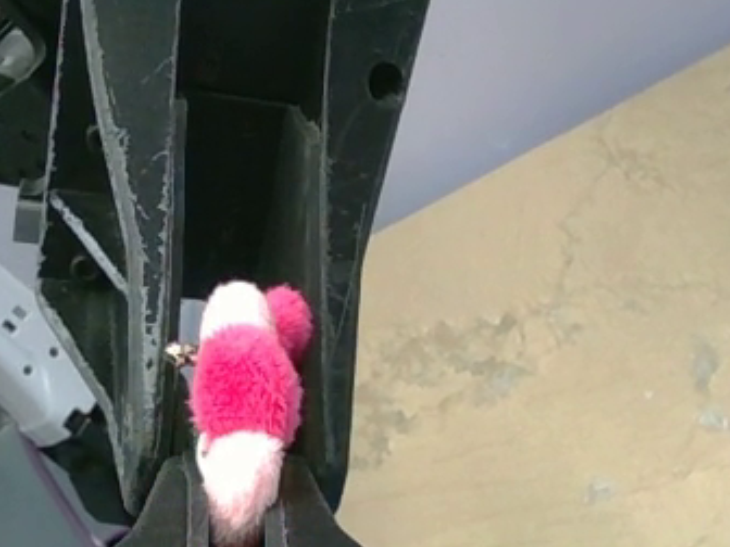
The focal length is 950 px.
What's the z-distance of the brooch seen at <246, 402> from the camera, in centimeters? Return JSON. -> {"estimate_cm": 12.5}
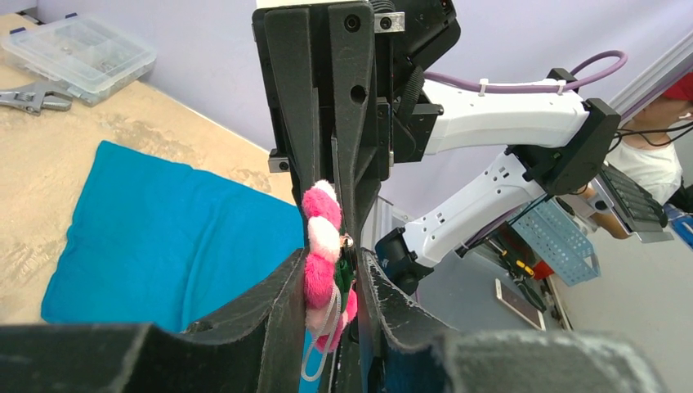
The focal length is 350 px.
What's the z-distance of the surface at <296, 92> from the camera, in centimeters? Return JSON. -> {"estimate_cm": 17.1}
